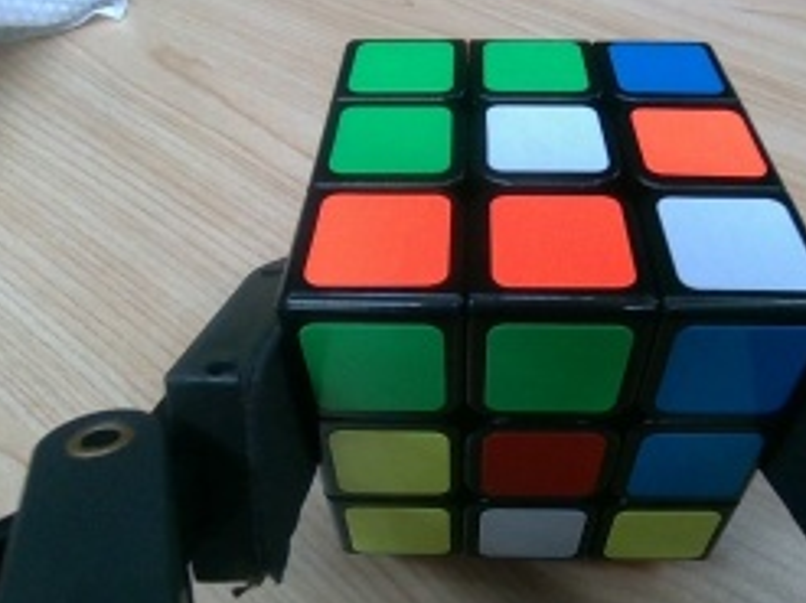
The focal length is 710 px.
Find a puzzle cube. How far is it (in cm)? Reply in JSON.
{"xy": [562, 308], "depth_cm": 6.2}
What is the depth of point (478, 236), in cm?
6.7
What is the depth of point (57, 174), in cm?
17.5
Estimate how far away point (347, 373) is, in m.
0.067
